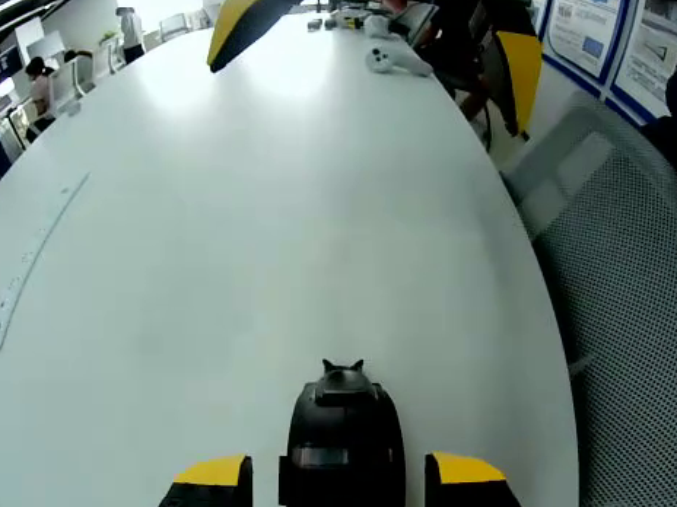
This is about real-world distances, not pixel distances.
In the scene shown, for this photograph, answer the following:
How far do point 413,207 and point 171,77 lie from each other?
0.738 meters

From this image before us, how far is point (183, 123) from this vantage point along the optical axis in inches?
16.48

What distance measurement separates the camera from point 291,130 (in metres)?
0.374

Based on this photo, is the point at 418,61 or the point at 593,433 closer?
the point at 593,433

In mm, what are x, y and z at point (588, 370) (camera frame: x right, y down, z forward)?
(214, 90, 186)

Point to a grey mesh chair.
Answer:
(650, 346)

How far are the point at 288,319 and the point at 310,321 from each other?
1.6cm

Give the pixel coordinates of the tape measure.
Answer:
(343, 461)

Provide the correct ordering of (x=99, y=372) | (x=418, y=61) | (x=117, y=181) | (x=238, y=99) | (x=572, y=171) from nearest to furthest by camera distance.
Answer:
(x=99, y=372)
(x=572, y=171)
(x=117, y=181)
(x=238, y=99)
(x=418, y=61)

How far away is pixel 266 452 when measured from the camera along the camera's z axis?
0.504 feet

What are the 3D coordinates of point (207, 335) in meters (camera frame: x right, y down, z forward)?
(-0.094, 0.056, 0.202)

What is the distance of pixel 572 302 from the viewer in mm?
229

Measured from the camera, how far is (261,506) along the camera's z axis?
0.433 ft

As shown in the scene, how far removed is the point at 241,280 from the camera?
23.1 cm

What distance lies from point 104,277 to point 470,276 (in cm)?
33.3

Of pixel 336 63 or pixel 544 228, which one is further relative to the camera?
pixel 336 63

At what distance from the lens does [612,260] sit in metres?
0.200

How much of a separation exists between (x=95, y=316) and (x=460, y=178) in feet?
1.274

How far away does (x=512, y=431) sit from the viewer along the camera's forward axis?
0.515ft
